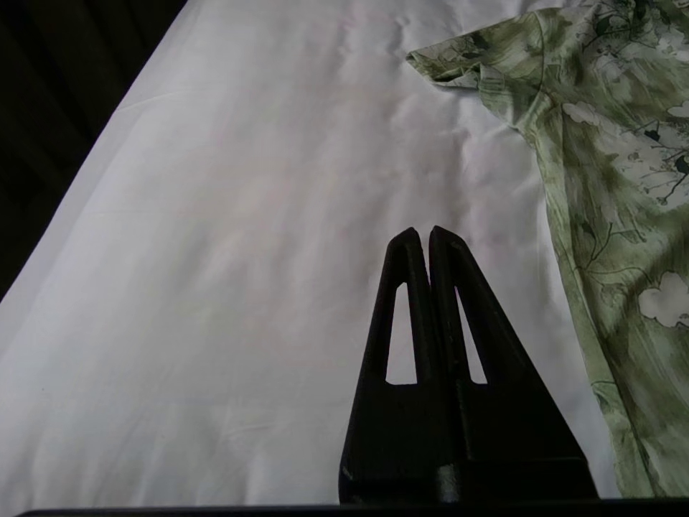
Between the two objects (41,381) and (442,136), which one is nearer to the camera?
(41,381)

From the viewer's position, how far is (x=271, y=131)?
436mm

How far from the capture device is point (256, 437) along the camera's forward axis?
0.886ft

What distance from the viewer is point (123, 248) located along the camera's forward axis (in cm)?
35.7

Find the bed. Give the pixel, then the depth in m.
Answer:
[211,251], 0.350 m

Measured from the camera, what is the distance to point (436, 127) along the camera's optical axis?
1.481ft

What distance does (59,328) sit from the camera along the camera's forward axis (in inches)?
12.66

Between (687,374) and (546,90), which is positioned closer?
(687,374)

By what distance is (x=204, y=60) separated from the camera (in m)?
0.507

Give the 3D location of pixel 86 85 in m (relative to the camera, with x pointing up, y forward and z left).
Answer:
(0.480, 1.352, 0.709)

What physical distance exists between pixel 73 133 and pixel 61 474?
137.1cm

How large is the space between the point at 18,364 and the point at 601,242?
41.4 centimetres

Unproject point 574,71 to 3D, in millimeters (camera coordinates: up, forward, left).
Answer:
(206, 491, -254)

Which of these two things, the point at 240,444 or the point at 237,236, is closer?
the point at 240,444

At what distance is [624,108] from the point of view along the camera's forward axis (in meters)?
0.458

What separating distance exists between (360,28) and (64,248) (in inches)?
16.17

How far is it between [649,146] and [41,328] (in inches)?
20.13

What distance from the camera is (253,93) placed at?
472 millimetres
